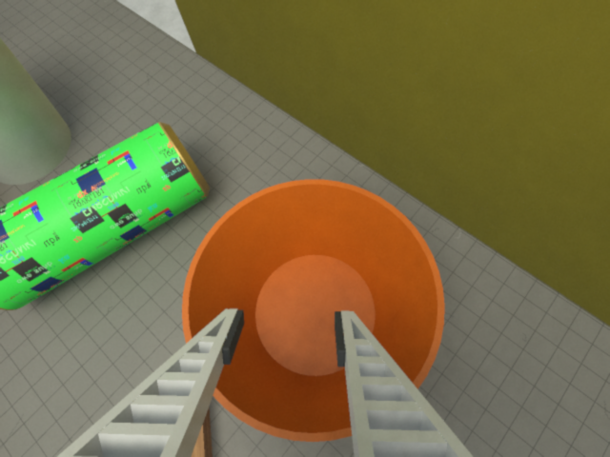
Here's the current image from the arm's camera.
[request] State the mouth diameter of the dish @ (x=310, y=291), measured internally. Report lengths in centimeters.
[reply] 11.2
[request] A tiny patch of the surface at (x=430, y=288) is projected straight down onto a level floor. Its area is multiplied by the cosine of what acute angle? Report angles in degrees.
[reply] 68
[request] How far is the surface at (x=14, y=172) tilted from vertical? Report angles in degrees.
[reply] 8
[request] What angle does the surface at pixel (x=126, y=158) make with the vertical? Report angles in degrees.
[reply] 87
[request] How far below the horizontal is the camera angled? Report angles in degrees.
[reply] 67
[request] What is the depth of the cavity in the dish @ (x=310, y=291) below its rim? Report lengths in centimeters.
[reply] 4.9
